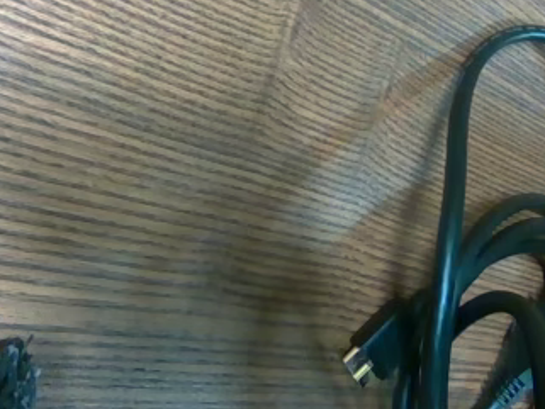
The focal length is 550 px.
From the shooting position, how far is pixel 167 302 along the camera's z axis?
0.427 ft

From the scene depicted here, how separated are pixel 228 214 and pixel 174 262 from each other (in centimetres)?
1.7

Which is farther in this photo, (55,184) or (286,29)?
(286,29)

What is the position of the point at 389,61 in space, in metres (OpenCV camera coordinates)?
(0.034, -0.041, 0.156)

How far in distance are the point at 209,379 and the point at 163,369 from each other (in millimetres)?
13

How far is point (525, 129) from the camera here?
197 millimetres

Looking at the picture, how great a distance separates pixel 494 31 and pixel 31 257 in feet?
0.513

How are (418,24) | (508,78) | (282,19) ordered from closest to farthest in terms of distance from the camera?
(282,19) → (418,24) → (508,78)

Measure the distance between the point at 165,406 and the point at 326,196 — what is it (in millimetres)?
66

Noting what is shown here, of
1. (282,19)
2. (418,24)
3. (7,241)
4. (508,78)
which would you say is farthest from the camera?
(508,78)

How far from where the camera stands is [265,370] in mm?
148

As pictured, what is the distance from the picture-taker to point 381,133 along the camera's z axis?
159 millimetres

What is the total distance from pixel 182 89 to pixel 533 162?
5.61 inches

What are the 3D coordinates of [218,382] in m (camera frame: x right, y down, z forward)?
(-0.013, 0.044, 0.141)

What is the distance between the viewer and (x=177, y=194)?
0.127 meters

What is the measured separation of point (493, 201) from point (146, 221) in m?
0.126

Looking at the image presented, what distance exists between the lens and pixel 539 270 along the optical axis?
0.213 metres

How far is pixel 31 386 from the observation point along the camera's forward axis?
0.329 ft

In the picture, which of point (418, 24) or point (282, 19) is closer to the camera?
point (282, 19)

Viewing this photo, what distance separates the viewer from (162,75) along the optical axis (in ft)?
0.399

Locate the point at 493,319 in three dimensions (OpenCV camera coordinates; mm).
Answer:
(82, 43, 201)

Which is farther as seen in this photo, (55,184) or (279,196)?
(279,196)

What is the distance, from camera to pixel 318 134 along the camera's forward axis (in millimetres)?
146
